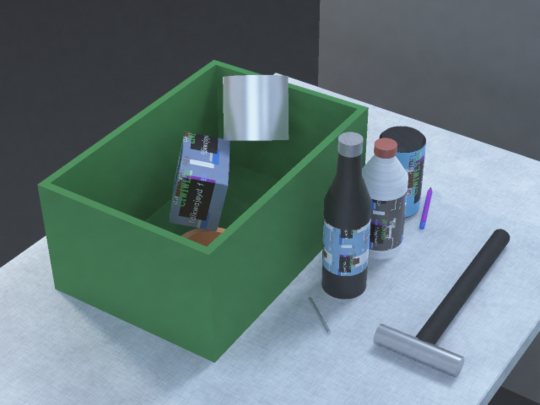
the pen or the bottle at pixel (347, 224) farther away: the pen
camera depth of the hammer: 1.3 meters
